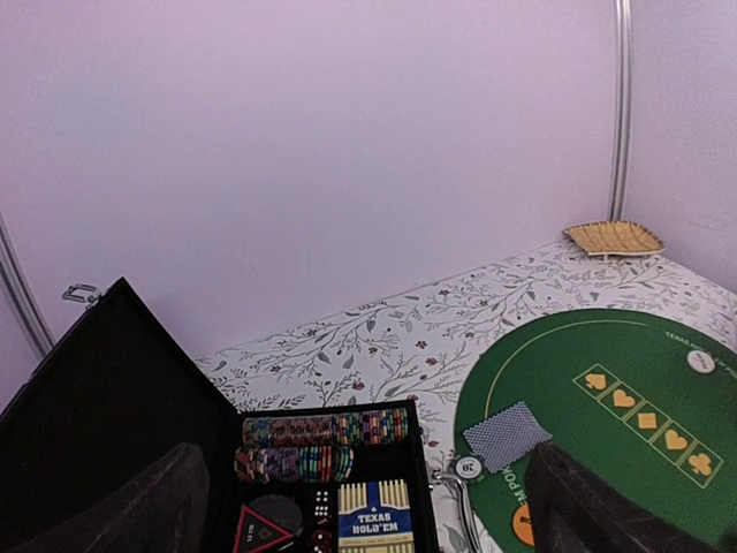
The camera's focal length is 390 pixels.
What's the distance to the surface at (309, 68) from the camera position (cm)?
47.7 cm

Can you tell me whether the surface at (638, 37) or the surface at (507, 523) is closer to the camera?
the surface at (507, 523)

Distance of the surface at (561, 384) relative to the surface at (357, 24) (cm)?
55.4 cm

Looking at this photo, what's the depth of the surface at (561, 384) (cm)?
44.6 cm

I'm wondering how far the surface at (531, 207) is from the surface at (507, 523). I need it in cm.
60.1 cm

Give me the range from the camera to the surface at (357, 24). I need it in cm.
47.4 cm

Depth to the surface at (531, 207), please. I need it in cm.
73.4 cm

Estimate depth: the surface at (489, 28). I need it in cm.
54.6 cm

